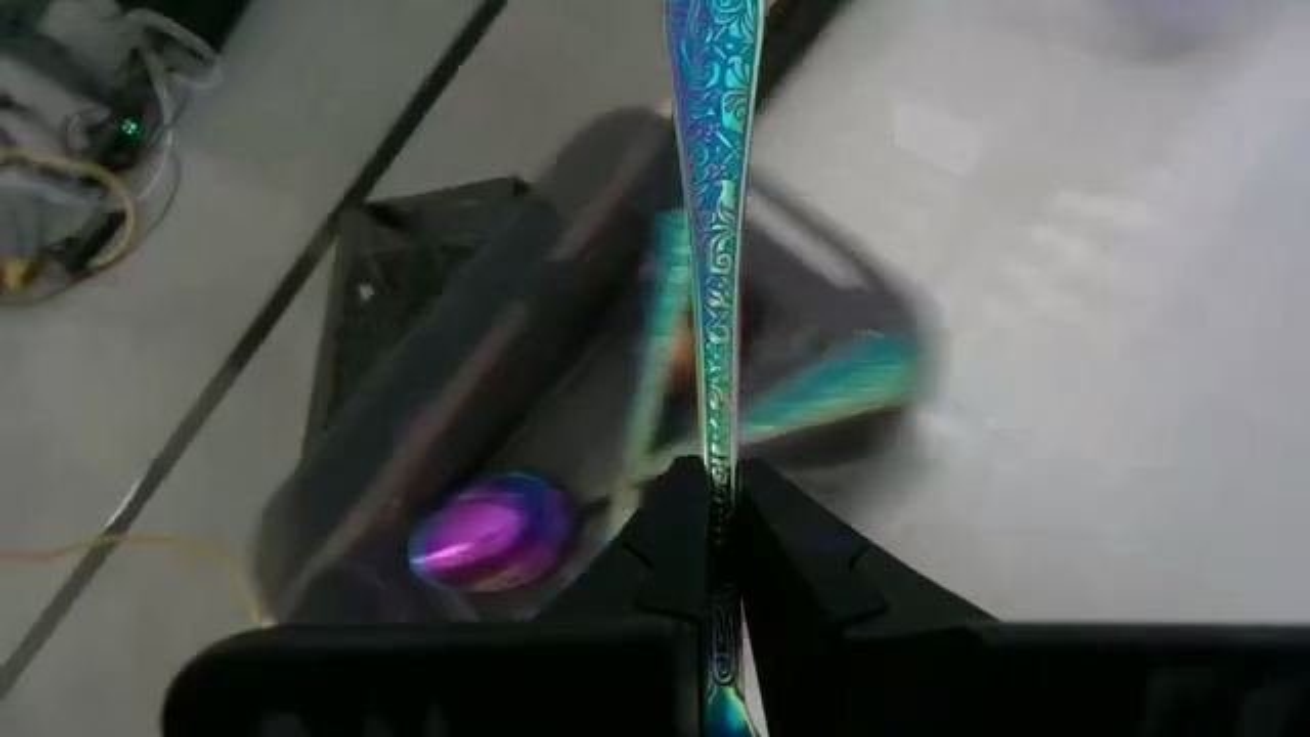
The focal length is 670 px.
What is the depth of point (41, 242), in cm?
200.3
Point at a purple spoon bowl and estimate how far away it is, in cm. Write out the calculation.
Pixel: (492, 535)
Opposite edges: (472, 487), (512, 588)
Apparent size = √((512 - 472)² + (588 - 487)²) = 109 px
True size ≈ 4.5 cm
Depth = focal length × true size / apparent size = 670 × 4.5 / 109 = 27.7 cm
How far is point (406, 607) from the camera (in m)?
0.282
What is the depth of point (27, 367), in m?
1.945
